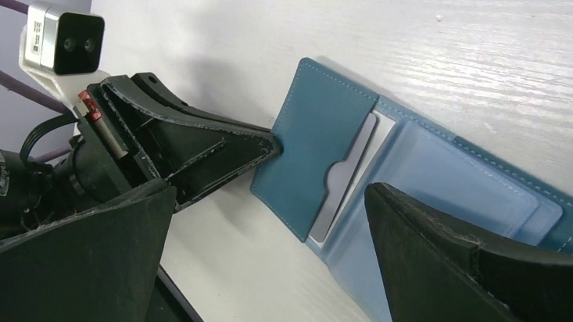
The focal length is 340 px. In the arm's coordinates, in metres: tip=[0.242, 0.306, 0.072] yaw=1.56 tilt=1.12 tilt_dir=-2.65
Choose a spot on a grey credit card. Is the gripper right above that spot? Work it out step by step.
Grey credit card: pixel (341, 171)
Where the gripper would land: (348, 183)
Error right in the picture ≈ -0.005 m
Error up in the picture ≈ 0.007 m
Picture right, in the arm's axes = (cos(yaw), sin(yaw)) = (cos(1.56), sin(1.56)) = (0.011, 1.000)
Picture up, in the arm's axes = (-sin(yaw), cos(yaw)) = (-1.000, 0.011)
Move = error right × picture right + error up × picture up = -0.005 × (0.011, 1.000) + 0.007 × (-1.000, 0.011) = (-0.007, -0.005) m
New position = tip + move = (0.242, 0.306) + (-0.007, -0.005) = (0.235, 0.301) m
Distance to move = √((-0.007)² + (-0.005)²) = 0.009 m
Lined up (within 0.02 m)? 0.009 < 0.02, so yes
